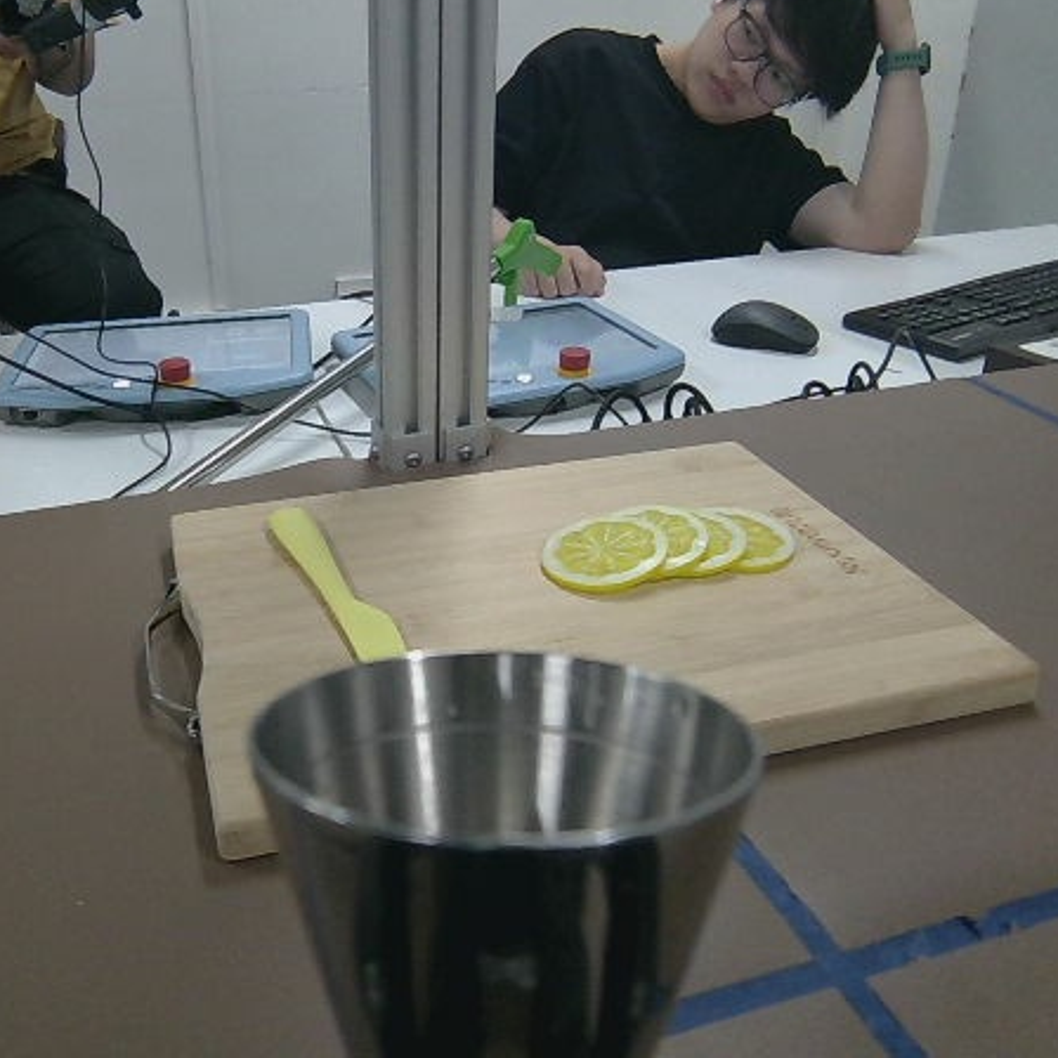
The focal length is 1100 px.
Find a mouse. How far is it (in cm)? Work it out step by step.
Position in the image: (756, 324)
Opposite edges: (717, 319), (818, 332)
Size in pixels = √((818 - 717)² + (332 - 319)²) = 102 px
Real size ≈ 10.1 cm
Distance = focal length × real size / size in pixels = 1100 × 10.1 / 102 = 108.9 cm
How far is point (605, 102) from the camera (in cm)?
149.9
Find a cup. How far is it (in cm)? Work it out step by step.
Position in the image: (473, 922)
Opposite edges: (282, 854), (728, 854)
Size in pixels = 728 - 282 = 446 px
Real size ≈ 4.6 cm
Distance = focal length × real size / size in pixels = 1100 × 4.6 / 446 = 11.3 cm
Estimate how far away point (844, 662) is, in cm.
44.4
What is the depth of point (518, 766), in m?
0.153
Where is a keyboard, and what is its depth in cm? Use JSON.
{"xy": [962, 319], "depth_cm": 115.4}
